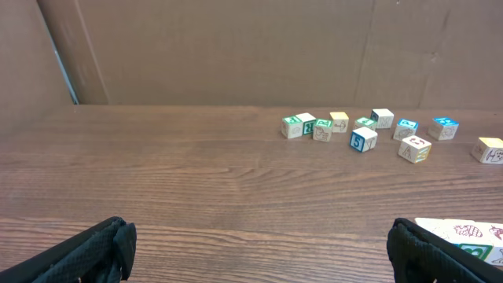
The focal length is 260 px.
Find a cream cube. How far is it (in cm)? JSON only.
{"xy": [488, 148], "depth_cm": 38.5}
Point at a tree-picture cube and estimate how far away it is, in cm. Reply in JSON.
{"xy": [339, 117], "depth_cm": 47.8}
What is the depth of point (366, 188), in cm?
35.7
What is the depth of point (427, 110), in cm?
57.5
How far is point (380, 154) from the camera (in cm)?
42.7
